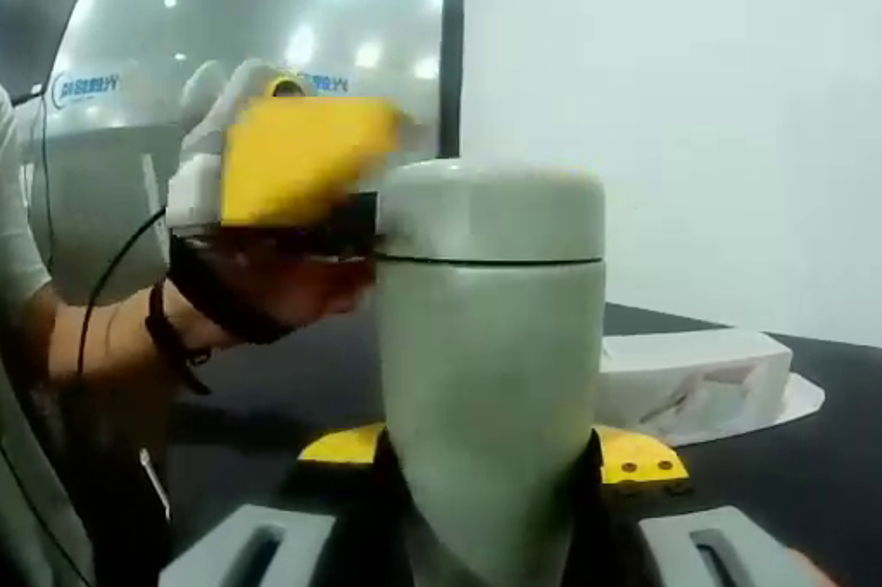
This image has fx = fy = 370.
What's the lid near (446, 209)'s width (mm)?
About 18 mm.
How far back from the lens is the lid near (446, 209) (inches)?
2.7 in from the camera.
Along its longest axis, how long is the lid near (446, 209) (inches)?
1.9 in end to end.
